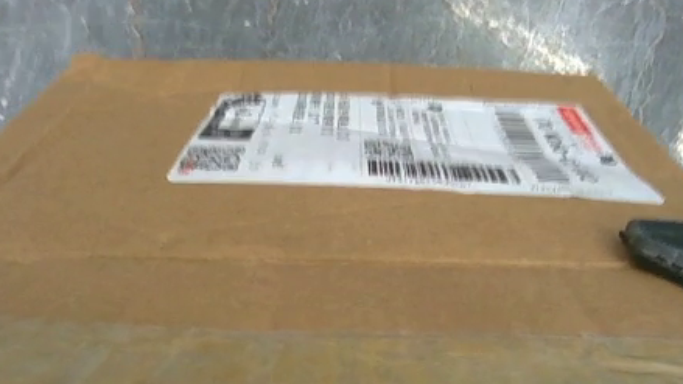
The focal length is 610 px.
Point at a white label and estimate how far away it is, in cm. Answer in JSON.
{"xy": [269, 139], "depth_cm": 17.4}
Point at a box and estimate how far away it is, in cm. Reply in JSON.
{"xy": [369, 286], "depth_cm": 11.2}
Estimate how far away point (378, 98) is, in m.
0.208
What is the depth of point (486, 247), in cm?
12.8
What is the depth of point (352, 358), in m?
0.093
